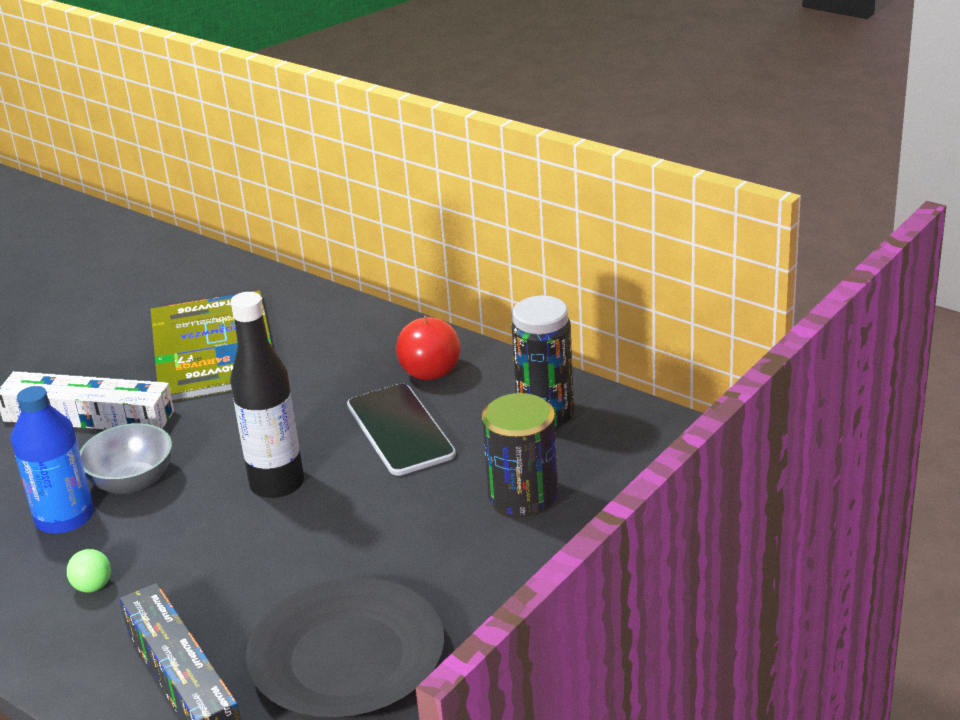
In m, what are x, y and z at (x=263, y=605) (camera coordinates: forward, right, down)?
(1.546, -0.213, 0.241)

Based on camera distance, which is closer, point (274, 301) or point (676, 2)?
point (274, 301)

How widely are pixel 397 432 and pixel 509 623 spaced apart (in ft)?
2.44

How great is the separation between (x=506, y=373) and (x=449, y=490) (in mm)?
228

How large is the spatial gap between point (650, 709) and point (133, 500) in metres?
0.69

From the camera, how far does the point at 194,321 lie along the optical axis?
6.508 feet

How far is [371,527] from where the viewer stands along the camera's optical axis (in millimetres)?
1636

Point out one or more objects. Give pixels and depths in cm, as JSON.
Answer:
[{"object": "bottle", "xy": [263, 405], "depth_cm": 162.3}, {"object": "box", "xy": [93, 399], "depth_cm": 179.7}]

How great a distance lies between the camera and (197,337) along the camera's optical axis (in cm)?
195.1

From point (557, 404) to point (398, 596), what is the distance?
326 mm

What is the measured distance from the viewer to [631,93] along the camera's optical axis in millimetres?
4033

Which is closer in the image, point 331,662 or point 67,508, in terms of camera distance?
point 331,662

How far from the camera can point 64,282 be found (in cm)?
211.2

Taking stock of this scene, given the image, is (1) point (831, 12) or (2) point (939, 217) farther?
(1) point (831, 12)

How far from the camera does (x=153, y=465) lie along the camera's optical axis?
1.74m

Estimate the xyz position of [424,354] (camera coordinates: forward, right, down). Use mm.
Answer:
(1815, -64, -6)

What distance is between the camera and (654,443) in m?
1.73

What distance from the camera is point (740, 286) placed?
1.72m
